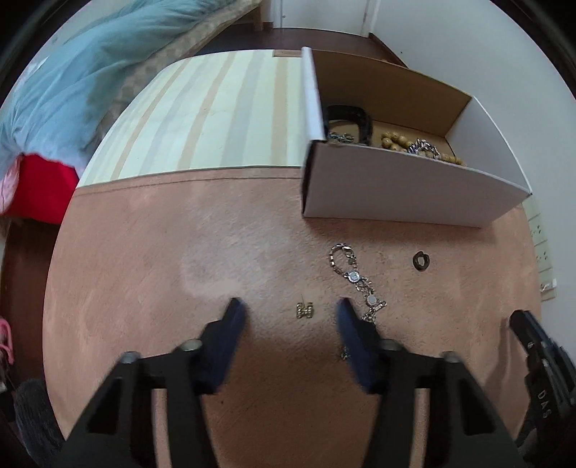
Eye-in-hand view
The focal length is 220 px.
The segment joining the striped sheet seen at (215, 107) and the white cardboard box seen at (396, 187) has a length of 19.2 cm.
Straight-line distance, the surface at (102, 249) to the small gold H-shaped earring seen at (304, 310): 16.6 cm.
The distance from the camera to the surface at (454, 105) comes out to 14.9 cm.
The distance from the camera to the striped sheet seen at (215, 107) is 19.6 cm.
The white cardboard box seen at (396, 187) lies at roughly 10.8 cm from the camera.
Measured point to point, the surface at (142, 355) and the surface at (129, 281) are 5.3 cm apart.
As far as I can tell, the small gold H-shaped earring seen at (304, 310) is 12.5 cm from the camera.
